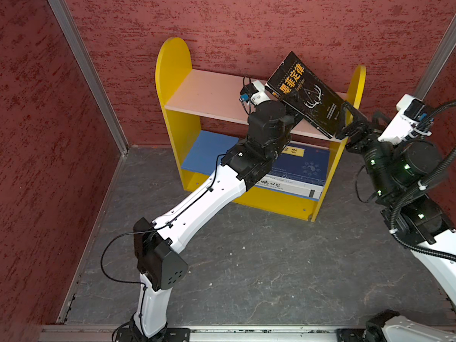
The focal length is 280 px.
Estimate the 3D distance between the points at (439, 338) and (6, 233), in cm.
95.3
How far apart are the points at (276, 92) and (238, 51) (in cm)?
35.4
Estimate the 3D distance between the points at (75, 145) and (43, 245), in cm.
33.8
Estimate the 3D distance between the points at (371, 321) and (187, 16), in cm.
99.2
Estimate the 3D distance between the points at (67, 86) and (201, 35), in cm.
46.4
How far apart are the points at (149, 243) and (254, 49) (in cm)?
71.6
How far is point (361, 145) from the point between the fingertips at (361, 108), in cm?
10.4
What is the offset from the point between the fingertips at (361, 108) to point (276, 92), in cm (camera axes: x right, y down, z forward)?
-17.5, -5.5, 7.2
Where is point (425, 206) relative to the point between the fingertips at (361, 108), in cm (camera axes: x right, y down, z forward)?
5.5, 19.8, -12.4
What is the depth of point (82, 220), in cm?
96.1
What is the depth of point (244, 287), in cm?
85.5
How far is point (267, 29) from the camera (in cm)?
87.9
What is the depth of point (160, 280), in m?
0.50
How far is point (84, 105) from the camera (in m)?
0.98
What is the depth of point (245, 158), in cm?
54.9
